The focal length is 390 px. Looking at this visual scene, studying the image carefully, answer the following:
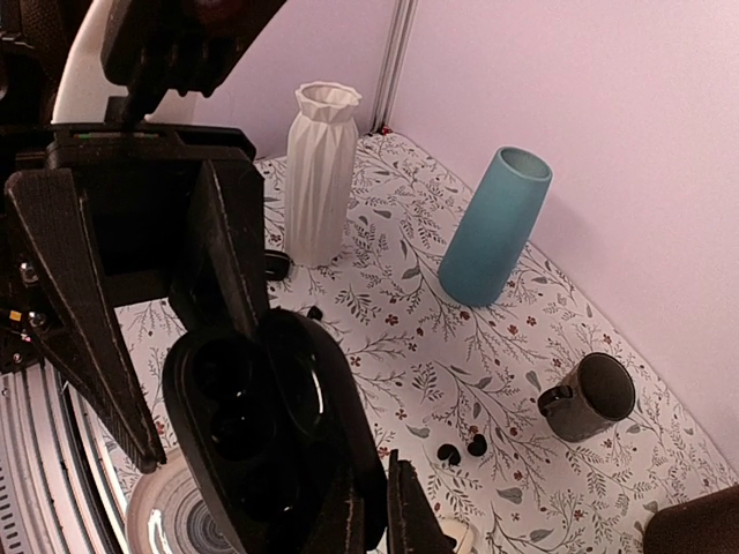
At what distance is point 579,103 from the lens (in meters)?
0.496

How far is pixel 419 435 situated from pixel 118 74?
1.384ft

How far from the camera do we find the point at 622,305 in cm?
54.7

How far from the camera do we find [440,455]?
393mm

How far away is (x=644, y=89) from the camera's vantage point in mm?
403

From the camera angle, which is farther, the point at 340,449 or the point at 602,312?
the point at 602,312

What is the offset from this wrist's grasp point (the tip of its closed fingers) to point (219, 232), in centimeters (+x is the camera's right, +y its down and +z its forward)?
(-4.6, -6.5, 1.7)

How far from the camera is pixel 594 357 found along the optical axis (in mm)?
413

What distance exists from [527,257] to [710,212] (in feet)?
1.045

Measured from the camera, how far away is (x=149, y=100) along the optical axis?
91 millimetres

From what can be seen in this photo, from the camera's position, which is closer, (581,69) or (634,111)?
(634,111)

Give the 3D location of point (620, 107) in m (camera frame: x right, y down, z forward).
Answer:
(0.352, -0.236, 0.444)

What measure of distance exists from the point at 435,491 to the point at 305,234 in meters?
0.341

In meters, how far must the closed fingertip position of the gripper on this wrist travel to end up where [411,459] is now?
0.332

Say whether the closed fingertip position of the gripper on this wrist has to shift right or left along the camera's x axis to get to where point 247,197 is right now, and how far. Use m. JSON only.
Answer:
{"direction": "left", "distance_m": 0.041}

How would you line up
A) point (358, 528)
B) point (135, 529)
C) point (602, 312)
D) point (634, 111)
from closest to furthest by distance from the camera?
point (358, 528) → point (135, 529) → point (634, 111) → point (602, 312)

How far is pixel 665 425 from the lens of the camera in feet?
1.489

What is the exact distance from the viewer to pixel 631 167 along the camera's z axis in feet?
1.528

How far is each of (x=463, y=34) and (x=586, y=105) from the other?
268 millimetres

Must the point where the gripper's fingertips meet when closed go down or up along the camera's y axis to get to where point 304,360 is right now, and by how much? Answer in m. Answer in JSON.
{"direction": "up", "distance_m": 0.033}

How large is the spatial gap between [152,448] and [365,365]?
393mm

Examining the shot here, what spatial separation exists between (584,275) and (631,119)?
269 mm

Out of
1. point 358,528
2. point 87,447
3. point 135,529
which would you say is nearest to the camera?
point 358,528

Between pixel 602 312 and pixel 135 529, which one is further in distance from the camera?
pixel 602 312

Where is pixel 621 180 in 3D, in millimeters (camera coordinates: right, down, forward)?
(368, -139, 487)

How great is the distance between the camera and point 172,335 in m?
0.432

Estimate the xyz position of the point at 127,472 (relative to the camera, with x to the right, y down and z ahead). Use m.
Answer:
(-0.250, 0.203, 0.316)
